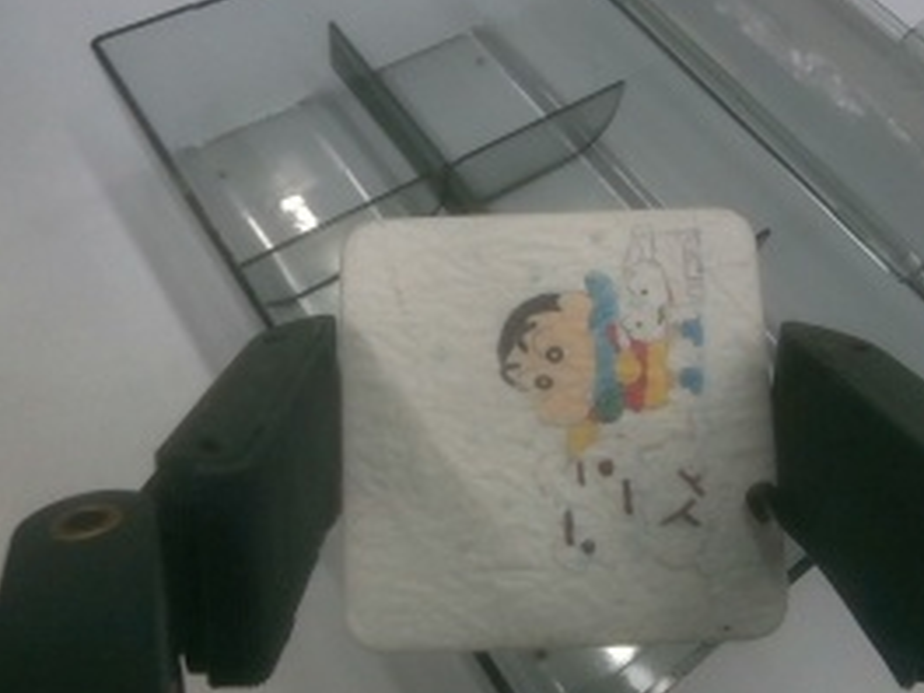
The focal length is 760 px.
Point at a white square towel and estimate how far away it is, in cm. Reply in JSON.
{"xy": [561, 449], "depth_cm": 8.5}
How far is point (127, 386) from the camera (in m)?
0.19
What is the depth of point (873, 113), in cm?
25.4
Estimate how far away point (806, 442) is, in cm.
8.0
